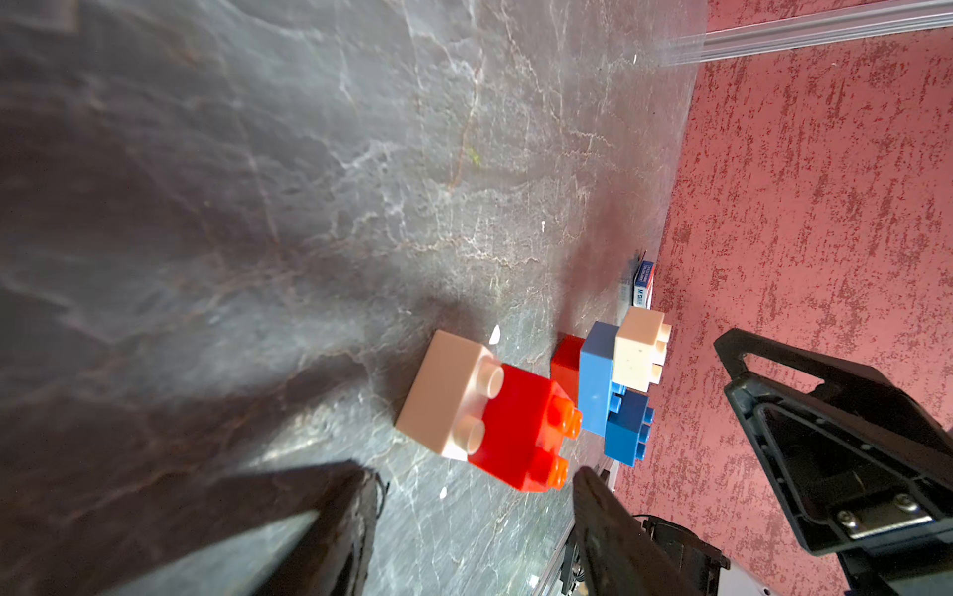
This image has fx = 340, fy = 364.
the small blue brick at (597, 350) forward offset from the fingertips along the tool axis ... 0.102 m
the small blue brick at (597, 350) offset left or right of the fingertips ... right 0.074 m
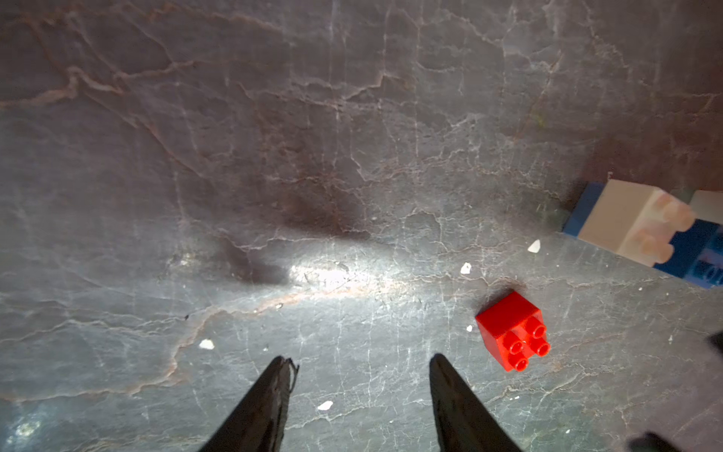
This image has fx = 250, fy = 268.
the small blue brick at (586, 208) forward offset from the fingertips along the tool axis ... 0.073 m
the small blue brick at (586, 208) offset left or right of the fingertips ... right 0.132 m
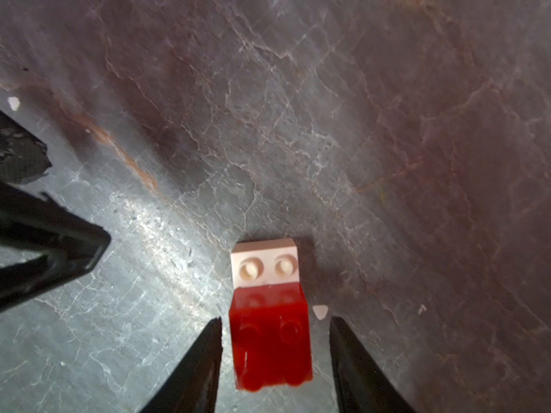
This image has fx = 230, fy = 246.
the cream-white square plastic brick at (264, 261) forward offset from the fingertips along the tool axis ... 0.023 m
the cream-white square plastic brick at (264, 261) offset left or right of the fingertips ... left 0.005 m
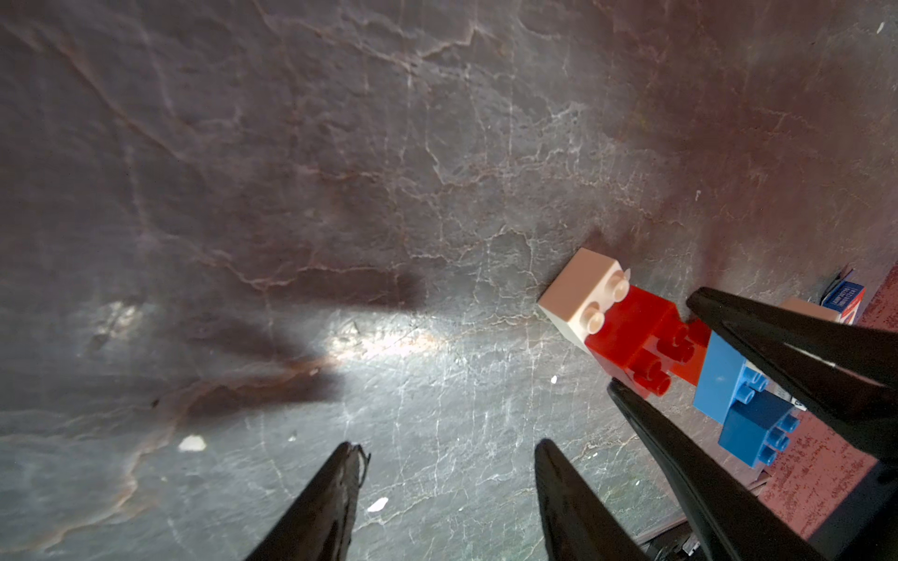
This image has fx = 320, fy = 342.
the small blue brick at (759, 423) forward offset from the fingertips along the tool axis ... 0.067 m
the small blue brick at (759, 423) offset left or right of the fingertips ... right 0.185 m
